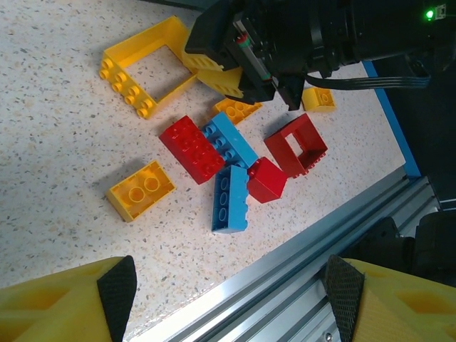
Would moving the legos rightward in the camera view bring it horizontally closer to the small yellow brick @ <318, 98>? yes
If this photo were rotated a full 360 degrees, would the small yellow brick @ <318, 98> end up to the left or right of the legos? right
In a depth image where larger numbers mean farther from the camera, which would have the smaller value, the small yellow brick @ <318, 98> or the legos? the legos
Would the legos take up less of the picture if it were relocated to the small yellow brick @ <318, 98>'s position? yes
